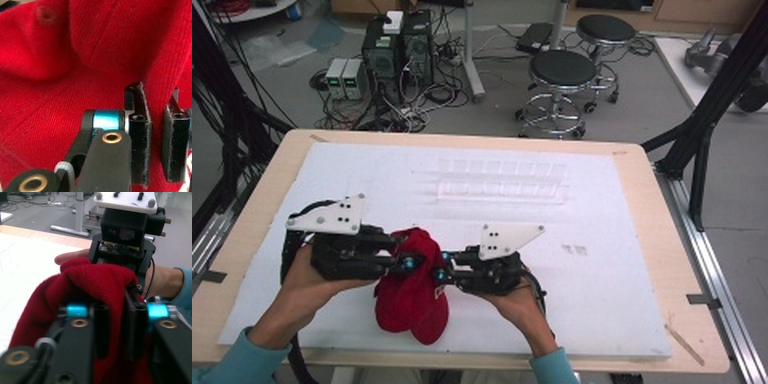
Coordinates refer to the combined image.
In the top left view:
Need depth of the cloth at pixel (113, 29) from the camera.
9.0 centimetres
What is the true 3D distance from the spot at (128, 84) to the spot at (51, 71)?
3.9 centimetres
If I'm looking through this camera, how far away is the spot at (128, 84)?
11.4 centimetres
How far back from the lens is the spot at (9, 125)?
11.7 centimetres
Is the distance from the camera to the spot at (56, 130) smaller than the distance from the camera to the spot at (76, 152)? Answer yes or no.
no
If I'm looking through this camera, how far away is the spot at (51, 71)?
11.9 centimetres
